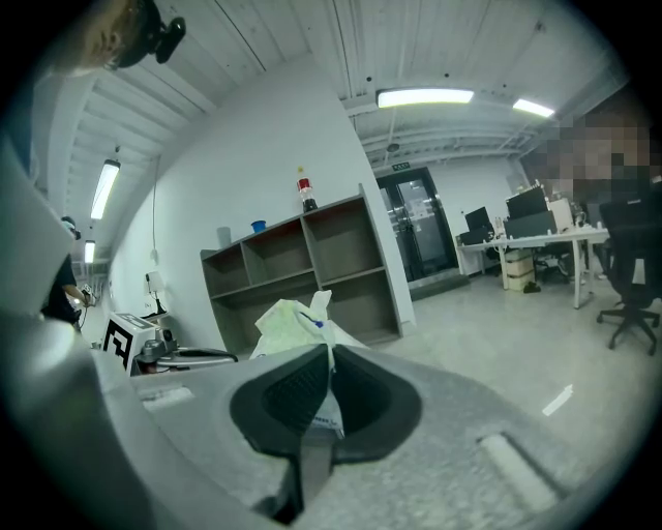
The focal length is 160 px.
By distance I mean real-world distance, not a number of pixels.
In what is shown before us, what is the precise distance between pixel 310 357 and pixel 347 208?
61.2 centimetres

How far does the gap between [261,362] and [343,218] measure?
2.203 feet

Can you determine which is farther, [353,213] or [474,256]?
[474,256]

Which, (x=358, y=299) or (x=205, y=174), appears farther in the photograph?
(x=205, y=174)

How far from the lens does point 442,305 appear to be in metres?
2.199

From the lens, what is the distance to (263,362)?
0.076 meters

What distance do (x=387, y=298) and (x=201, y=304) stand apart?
117.2 centimetres

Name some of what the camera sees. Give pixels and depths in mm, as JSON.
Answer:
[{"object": "pack", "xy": [294, 317], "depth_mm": 119}]

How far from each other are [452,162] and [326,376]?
14.971 ft

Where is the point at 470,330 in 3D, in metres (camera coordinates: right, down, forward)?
(1.522, 0.720, 1.306)

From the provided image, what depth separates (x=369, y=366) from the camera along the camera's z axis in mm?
73

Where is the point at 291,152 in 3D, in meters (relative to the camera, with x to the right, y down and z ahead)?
(-0.219, -0.607, 0.720)

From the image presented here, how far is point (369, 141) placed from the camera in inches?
78.02

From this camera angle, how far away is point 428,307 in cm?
231.4

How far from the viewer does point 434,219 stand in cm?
295.6

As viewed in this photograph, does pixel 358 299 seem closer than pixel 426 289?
Yes

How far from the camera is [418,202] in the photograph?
118.84 inches

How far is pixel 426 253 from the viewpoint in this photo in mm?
3041
